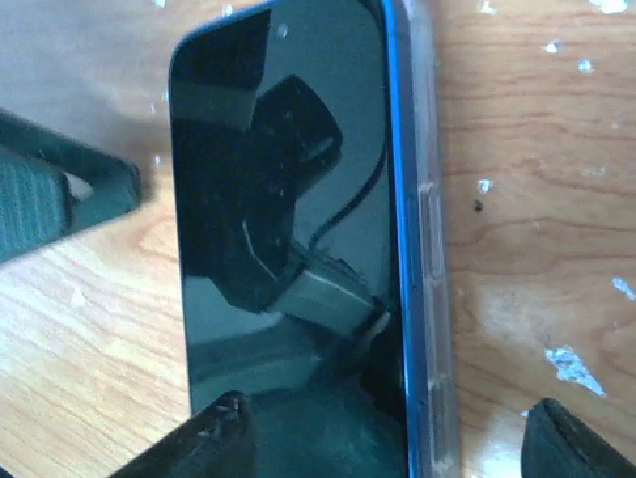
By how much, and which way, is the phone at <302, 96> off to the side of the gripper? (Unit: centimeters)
Left: 2.0cm.
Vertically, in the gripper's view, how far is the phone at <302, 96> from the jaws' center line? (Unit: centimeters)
Up: 5.0cm.
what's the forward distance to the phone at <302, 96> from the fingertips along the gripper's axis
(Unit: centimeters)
4.1cm.
